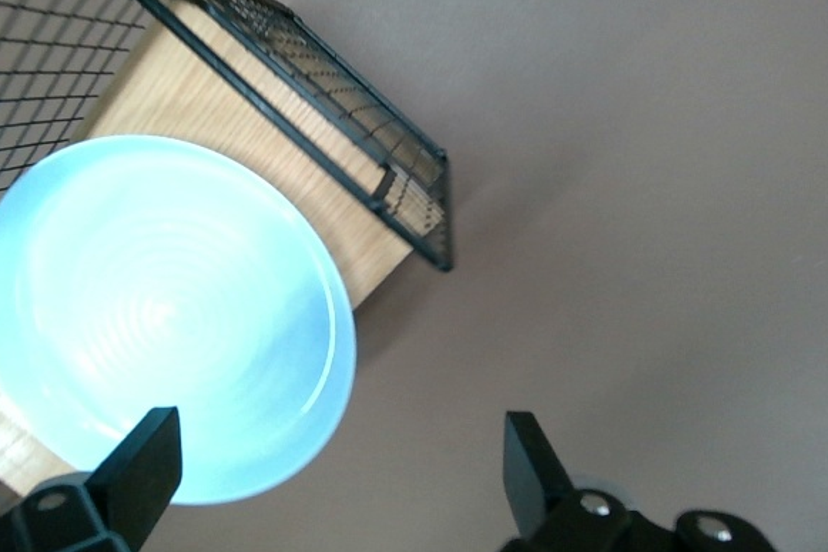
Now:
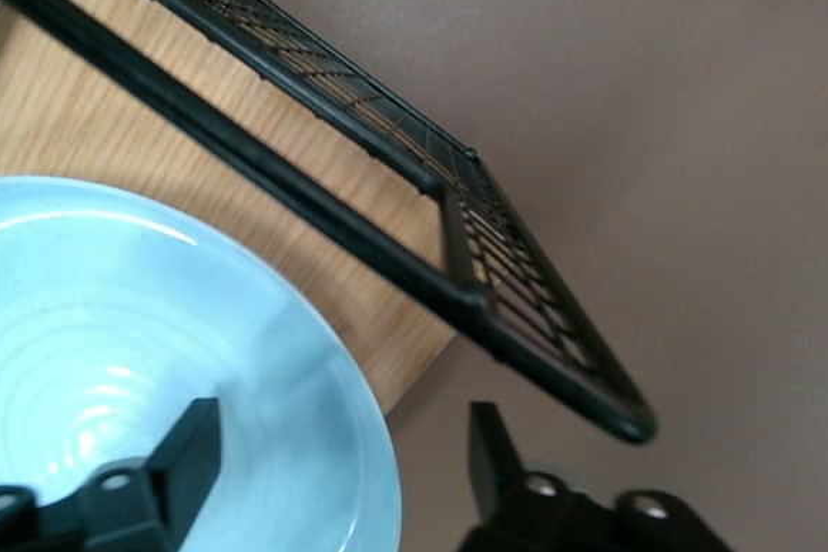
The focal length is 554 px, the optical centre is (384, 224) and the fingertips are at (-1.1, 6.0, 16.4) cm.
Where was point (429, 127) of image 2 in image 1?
[410, 130]
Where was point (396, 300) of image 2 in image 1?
[370, 232]
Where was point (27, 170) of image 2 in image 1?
[145, 131]
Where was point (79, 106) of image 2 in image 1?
[183, 96]
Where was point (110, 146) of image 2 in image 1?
[199, 122]
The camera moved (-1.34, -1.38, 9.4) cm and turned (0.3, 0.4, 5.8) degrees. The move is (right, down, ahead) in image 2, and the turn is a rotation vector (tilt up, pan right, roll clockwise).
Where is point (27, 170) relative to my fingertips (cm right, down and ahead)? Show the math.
Same point in image 1: (145, 131)
Lens distortion: small
With the camera's turn undone = (145, 131) rotated by (-0.3, -0.4, -5.8) degrees = (133, 159)
Parallax in x = 133 - 27 = 106 px
Pixels from centre = 133 - 384 = -251 px
Depth = (focal length * move right - pixels from centre * move ahead) / parallax = (554 * (-1.34) - (-251) * 9.4) / 106 = (-742.36 - (-2359.4)) / 106 = 1617.04 / 106 = 15.3 cm
Right of the camera = (x - centre x) * depth / focal length = (27 - 384) * 15.3 / 554 = -9.9 cm
Down from the camera = (y - centre y) * depth / focal length = (170 - 224) * 15.3 / 554 = -1.5 cm
From the fingertips = (right, down, depth) - fingertips = (-9.9, -1.5, 15.3) - (-1.1, 6.0, 16.4) = (-8.8, -7.5, -1.1) cm
Between the fingers? no
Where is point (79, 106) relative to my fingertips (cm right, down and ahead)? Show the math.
Same point in image 1: (183, 96)
Lens distortion: small
With the camera's turn undone = (183, 96) rotated by (-0.3, -0.4, -5.8) degrees = (167, 120)
Parallax in x = 167 - 79 = 88 px
Pixels from centre = 167 - 384 = -217 px
Depth = (focal length * move right - pixels from centre * move ahead) / parallax = (554 * (-1.34) - (-217) * 9.4) / 88 = (-742.36 - (-2039.8)) / 88 = 1297.44 / 88 = 14.7 cm
Right of the camera = (x - centre x) * depth / focal length = (79 - 384) * 14.7 / 554 = -8.1 cm
Down from the camera = (y - centre y) * depth / focal length = (106 - 224) * 14.7 / 554 = -3.1 cm
From the fingertips = (right, down, depth) - fingertips = (-8.1, -3.1, 14.7) - (-1.1, 6.0, 16.4) = (-7.0, -9.1, -1.7) cm
Between the fingers? no
